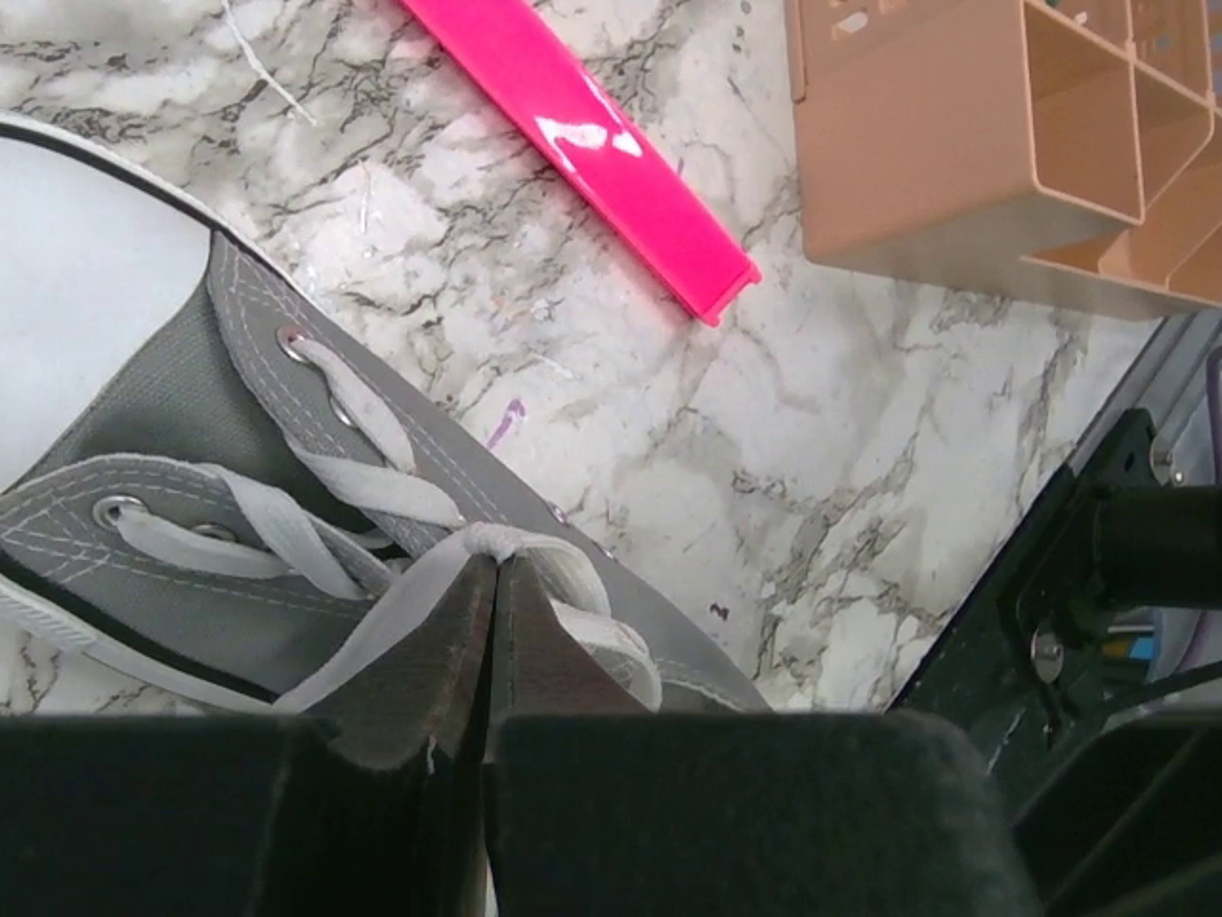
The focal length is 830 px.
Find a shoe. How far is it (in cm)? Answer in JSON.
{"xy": [136, 444], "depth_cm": 14.9}
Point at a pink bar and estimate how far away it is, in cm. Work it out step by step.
Pixel: (495, 37)
Edges: (556, 163), (618, 106)
Size in pixels = √((618 − 556)² + (163 − 106)²) = 84 px
Real size ≈ 2.5 cm
Distance from the camera = focal length × real size / size in pixels = 830 × 2.5 / 84 = 24.7 cm
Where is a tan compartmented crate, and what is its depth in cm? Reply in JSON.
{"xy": [1064, 157], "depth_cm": 32.3}
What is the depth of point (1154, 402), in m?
0.511
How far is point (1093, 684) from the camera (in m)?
0.431
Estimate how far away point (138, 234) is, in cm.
15.4
